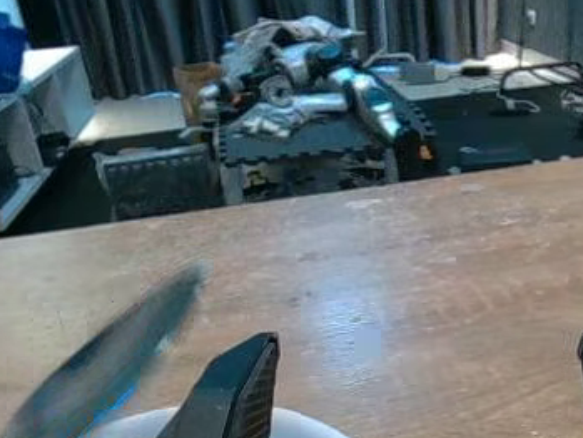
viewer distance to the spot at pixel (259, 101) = 170.3 cm
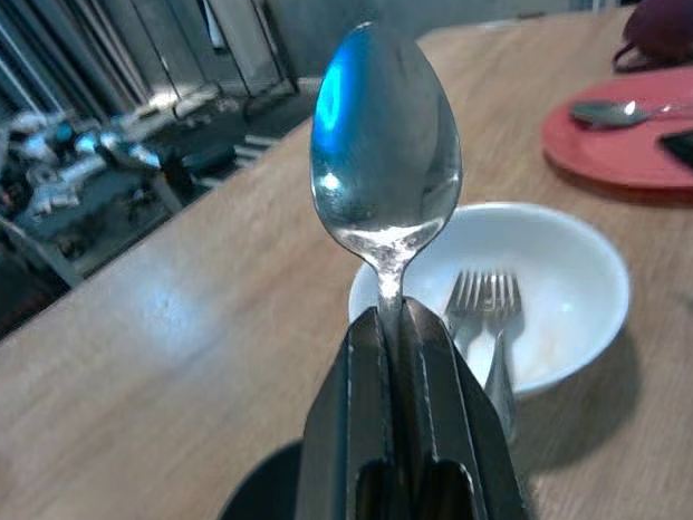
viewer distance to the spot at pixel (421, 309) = 9.8 cm
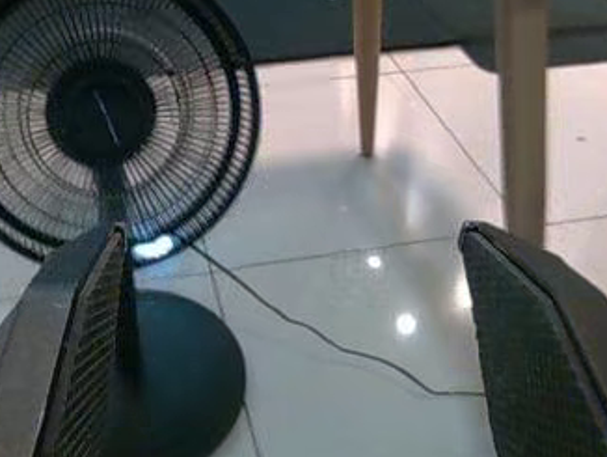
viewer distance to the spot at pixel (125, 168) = 71.2 cm
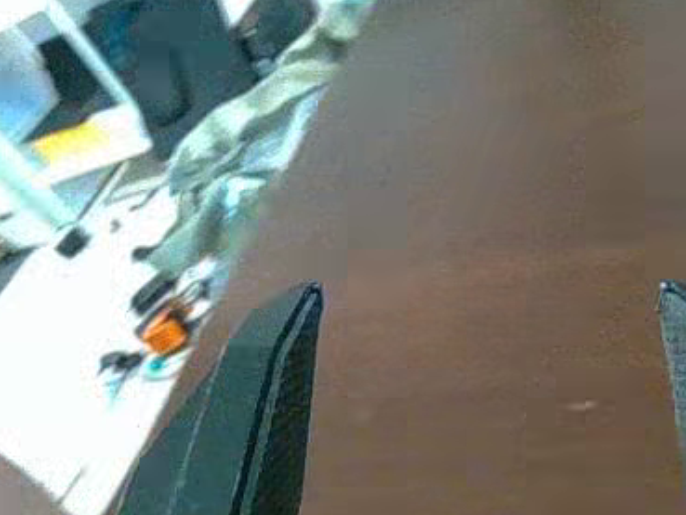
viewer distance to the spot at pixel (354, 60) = 42.5 cm
